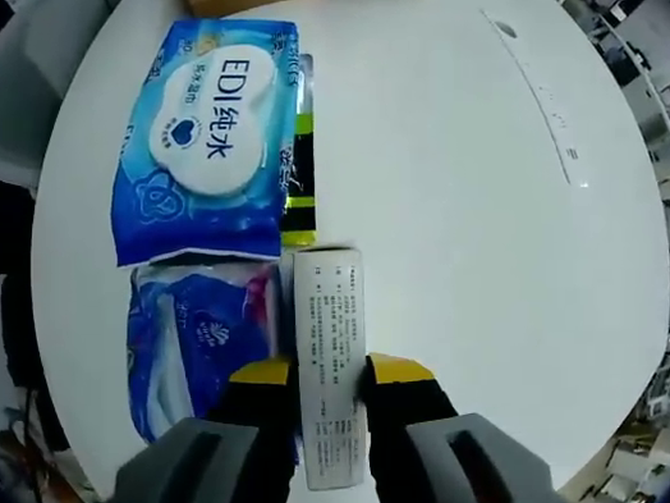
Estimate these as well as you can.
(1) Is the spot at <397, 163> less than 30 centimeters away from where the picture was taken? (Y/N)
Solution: Y
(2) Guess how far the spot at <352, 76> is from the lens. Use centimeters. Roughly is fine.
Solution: 19 centimeters
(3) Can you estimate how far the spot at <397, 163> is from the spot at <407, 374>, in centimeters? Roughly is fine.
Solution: 14 centimeters
